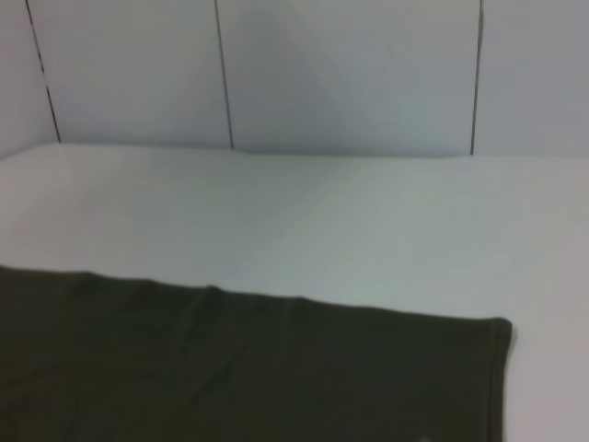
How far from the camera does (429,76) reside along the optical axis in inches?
31.50

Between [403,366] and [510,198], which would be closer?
[403,366]

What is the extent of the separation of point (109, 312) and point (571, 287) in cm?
40.0

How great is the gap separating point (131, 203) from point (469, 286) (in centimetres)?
46.2

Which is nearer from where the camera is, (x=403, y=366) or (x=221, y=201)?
(x=403, y=366)

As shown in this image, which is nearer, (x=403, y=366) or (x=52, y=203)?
(x=403, y=366)

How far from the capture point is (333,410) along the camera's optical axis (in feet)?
1.176

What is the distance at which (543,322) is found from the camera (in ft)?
1.434

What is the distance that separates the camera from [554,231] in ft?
1.930

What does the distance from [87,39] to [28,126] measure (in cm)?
20.3

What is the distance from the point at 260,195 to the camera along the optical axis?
743mm

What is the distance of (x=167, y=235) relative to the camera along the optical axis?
0.641m

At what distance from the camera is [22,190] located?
2.725ft

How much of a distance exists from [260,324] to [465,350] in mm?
160

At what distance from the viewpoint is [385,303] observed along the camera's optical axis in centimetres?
47.5

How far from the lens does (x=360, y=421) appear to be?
0.348m

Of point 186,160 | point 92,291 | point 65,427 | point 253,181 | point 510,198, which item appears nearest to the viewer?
point 65,427

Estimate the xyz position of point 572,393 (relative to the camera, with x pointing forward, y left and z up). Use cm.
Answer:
(36.2, -17.5, -11.0)

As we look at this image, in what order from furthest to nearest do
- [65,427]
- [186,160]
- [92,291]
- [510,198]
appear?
[186,160], [510,198], [92,291], [65,427]

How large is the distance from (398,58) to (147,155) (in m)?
0.451

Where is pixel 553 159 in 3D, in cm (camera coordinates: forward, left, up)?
(79.8, -35.9, 9.0)

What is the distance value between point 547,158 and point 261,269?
0.486 m

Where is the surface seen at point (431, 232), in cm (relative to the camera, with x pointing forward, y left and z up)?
(60.5, -14.2, -1.0)
